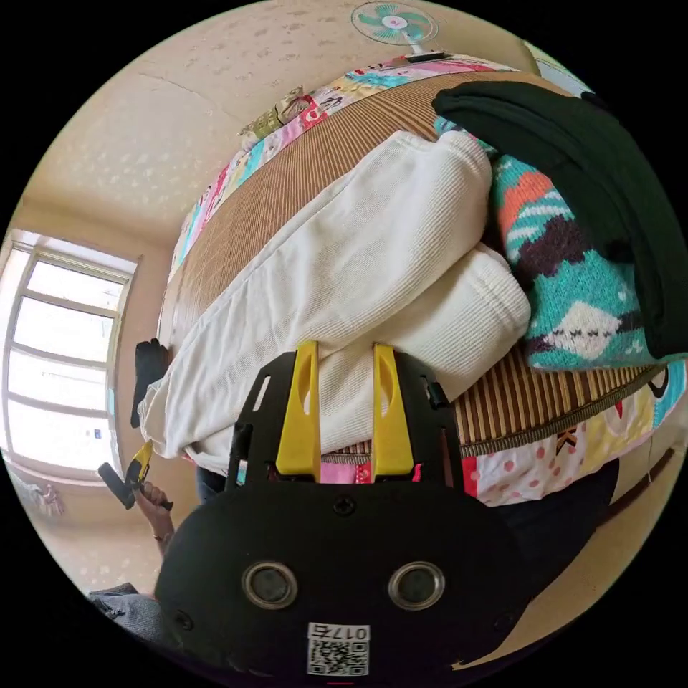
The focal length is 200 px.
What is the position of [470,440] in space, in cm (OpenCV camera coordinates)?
(10.9, 7.6, 14.0)

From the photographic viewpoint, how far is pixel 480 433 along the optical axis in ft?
0.45

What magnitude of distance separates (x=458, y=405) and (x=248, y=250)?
0.47m

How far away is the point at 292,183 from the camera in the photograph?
0.35 metres

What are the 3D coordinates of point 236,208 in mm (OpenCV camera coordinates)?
(-347, -465, 514)

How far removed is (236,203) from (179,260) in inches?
29.85

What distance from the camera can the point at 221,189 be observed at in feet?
2.56

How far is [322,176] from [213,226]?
59.6 cm

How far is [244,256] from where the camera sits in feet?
1.29

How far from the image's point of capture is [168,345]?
0.74 m

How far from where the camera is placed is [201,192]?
1.05 metres

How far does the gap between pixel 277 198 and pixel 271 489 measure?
52.3 centimetres

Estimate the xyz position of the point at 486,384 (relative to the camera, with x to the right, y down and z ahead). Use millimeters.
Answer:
(121, 29, 141)

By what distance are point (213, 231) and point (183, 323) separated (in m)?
0.37

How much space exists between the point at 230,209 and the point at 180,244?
987 mm

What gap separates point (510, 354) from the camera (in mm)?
133

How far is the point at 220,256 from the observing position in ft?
1.60

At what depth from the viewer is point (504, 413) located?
12.8 centimetres
